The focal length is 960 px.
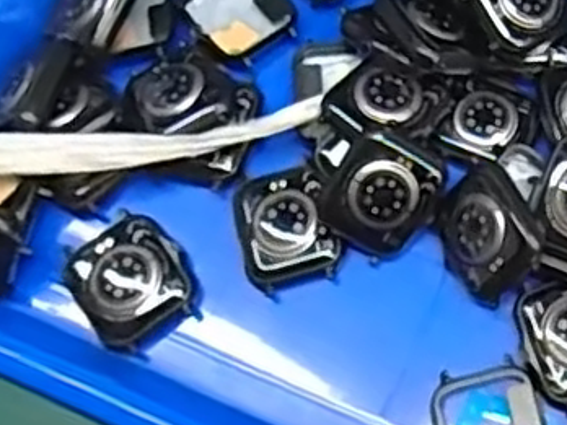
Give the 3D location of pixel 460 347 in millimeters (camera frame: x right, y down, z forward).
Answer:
(63, 49, 344)

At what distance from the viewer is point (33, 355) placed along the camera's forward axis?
391mm

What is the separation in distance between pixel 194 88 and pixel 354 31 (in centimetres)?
6.4

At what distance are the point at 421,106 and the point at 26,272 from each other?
0.158 metres

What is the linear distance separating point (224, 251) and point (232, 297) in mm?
18

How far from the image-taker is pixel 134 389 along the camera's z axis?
384 mm

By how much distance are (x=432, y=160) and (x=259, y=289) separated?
80mm

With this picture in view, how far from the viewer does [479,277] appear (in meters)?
0.339

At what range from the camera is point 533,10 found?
355 mm

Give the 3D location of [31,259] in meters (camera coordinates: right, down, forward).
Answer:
(-0.089, 0.016, 0.390)

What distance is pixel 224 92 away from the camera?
1.235ft

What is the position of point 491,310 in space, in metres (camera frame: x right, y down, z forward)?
(0.075, 0.036, 0.345)

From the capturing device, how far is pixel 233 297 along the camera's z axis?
37.8 centimetres

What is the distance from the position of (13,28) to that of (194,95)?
0.090 m

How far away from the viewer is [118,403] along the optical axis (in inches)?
15.24

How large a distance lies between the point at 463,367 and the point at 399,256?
0.049 meters

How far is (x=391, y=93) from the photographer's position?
13.99 inches

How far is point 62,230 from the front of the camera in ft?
1.282
